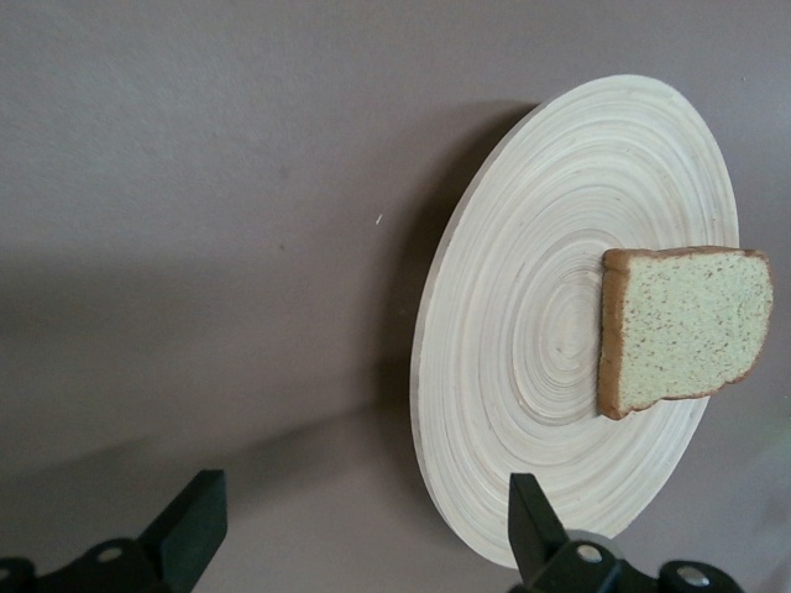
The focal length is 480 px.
Say how the jaws should travel, in their own frame, to arrive at the bread at (685, 311). (in inches)

8.2 right, 1.6 up, 6.6 forward

